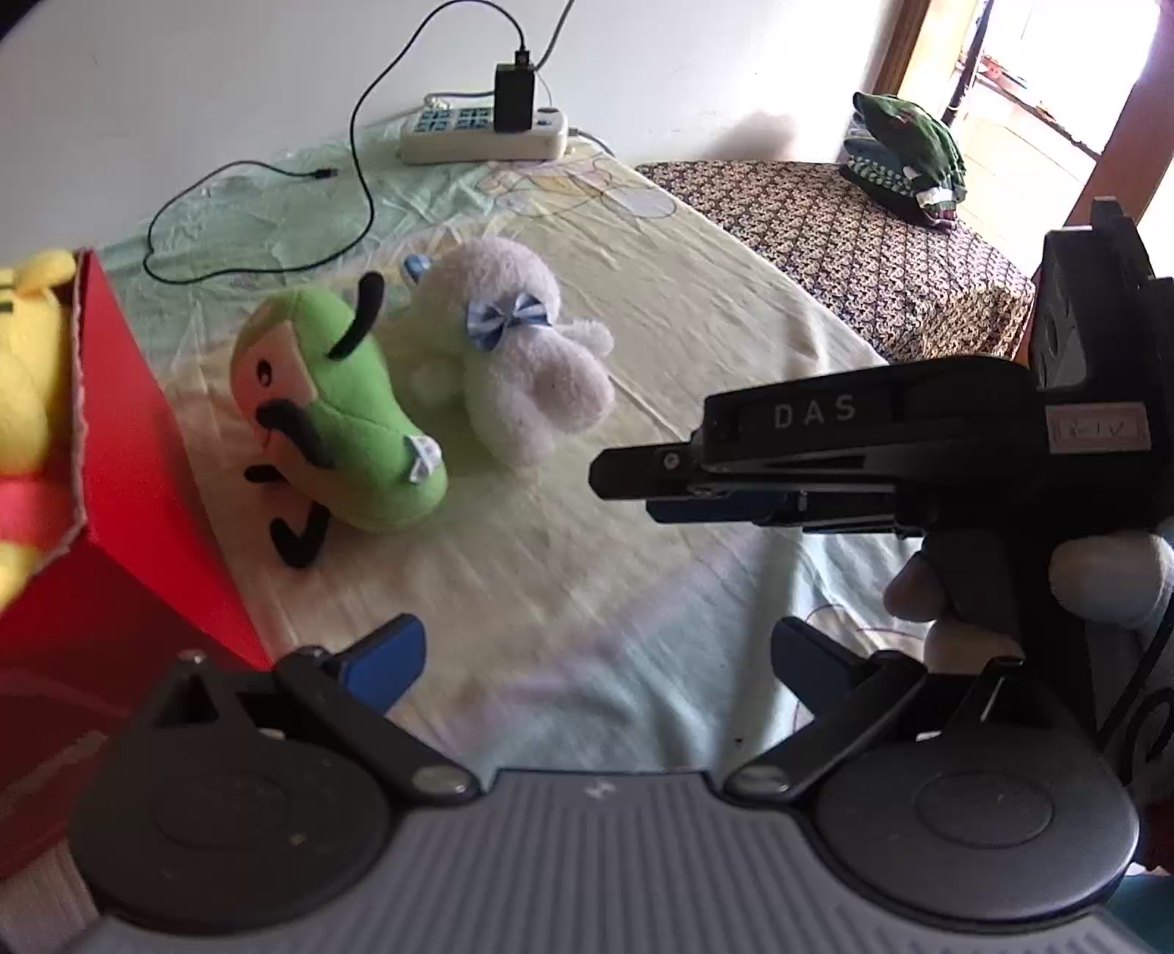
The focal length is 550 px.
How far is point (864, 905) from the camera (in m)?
0.037
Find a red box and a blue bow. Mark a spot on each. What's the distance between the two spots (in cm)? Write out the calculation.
Red box: pixel (148, 594), depth ≈ 10.8 cm
Blue bow: pixel (486, 323), depth ≈ 23.5 cm
Gap in the image plane ≈ 12.6 cm
Depth gap = 23.5 − 10.8 = 12.7 cm
Straight-line distance = √(gap in the image plane² + depth gap²) = √(12.6² + 12.7²) = 17.9 cm
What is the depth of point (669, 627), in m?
0.215
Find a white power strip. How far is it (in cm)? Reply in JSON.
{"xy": [434, 133], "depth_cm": 42.7}
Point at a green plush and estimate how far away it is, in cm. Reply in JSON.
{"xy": [307, 372], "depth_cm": 19.0}
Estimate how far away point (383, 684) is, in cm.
10.7
